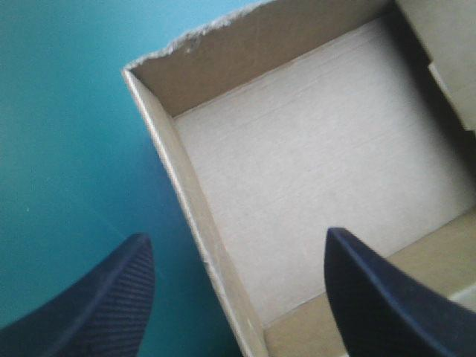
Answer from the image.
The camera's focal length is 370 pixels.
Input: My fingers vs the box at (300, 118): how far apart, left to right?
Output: 5.5 centimeters to the right.
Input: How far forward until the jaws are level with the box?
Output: 20.2 centimeters.
